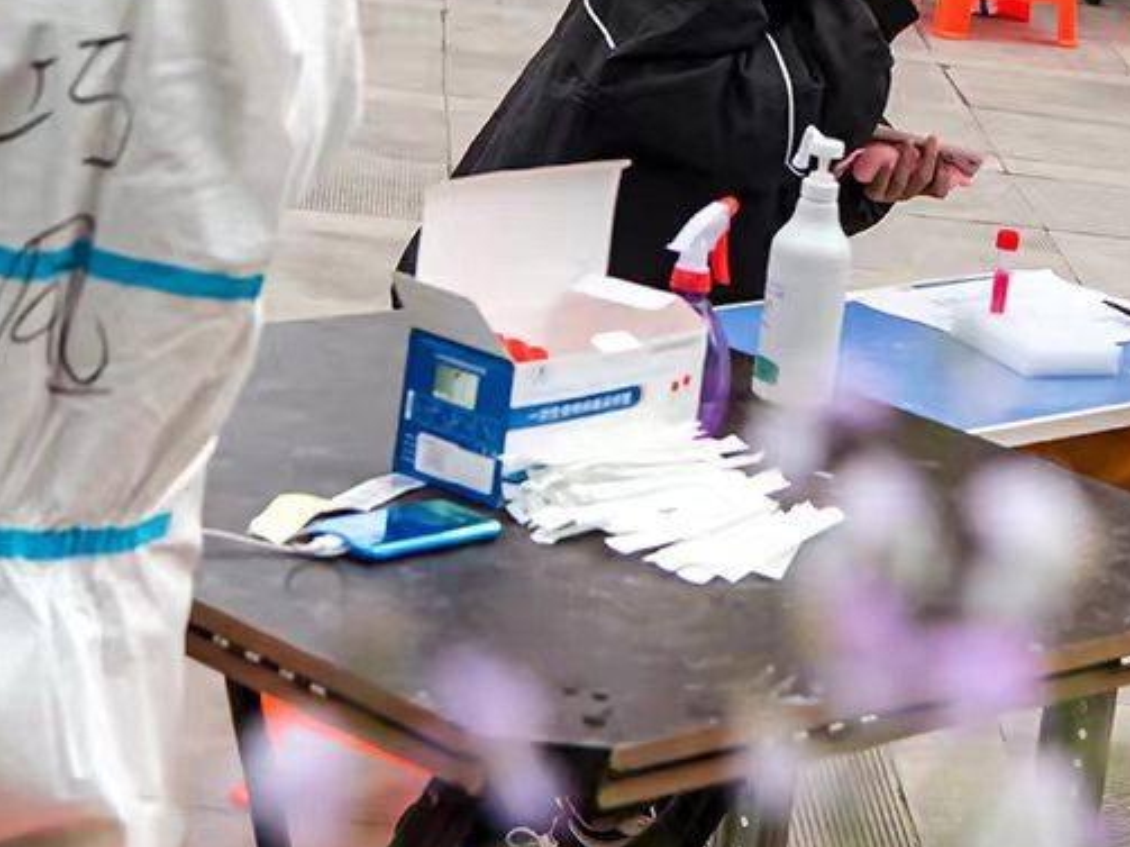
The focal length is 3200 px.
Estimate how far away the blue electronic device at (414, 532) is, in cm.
281.2
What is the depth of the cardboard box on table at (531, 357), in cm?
303.5
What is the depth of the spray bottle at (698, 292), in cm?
333.8
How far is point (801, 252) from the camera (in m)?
3.350
